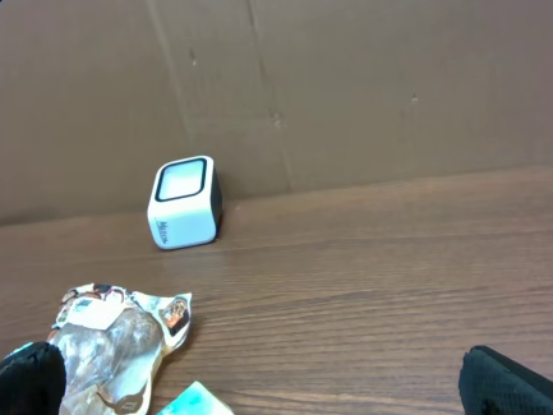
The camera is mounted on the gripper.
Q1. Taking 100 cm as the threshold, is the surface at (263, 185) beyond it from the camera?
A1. No.

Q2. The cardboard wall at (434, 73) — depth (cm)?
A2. 53.3 cm.

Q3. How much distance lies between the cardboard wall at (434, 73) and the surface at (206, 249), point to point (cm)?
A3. 37.2 cm.

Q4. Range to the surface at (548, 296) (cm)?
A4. 34.3 cm.

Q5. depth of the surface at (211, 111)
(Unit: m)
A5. 0.623 m.

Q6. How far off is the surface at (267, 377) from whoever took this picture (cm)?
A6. 32.9 cm.

